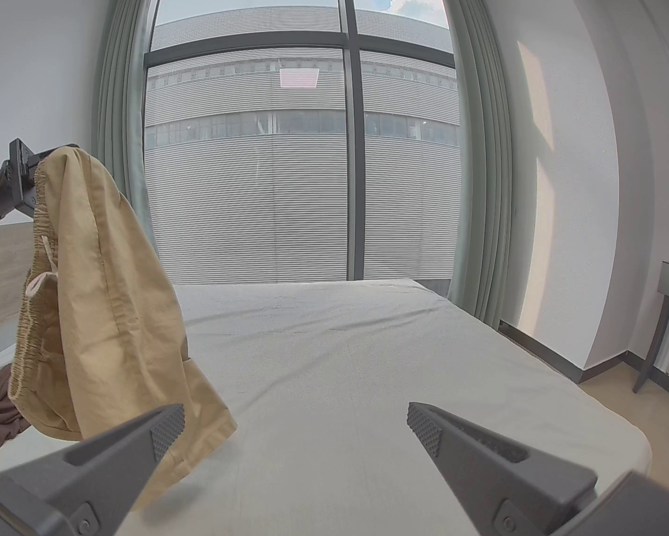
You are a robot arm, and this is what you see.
Prompt: Of the point at (346, 66) and the point at (297, 353), which has the smaller depth? Answer in a sentence.
Response: It's the point at (297, 353).

Prompt: how far away is the point at (285, 152) from the camera in this shot
Tell me briefly.
Response: 4.8 ft.

Prompt: What's the camera depth reading for the point at (356, 416)? Tell me briefly.
Response: Approximately 1.4 ft.

Prompt: between the point at (362, 305) and the point at (334, 115) which is further from camera
Answer in a sentence.
Response: The point at (334, 115) is farther.

